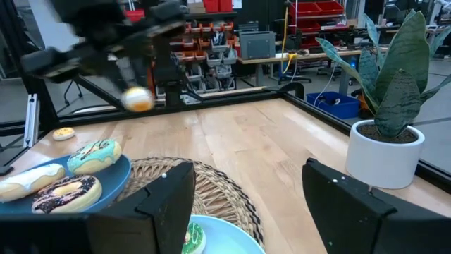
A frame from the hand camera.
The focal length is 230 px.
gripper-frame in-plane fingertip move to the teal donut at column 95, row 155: 21.9 cm left; 10.8 cm down
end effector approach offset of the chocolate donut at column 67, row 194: 16.0 cm
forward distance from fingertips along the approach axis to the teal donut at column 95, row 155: 22.2 cm
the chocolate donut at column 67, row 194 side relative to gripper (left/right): left
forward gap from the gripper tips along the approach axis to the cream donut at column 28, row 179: 17.7 cm
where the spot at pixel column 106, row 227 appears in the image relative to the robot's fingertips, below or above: below
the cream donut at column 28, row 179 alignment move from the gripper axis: 29.2 cm left; 12.3 cm down
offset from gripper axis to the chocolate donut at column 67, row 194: 22.9 cm left; 13.5 cm down
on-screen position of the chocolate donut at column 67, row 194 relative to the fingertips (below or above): below
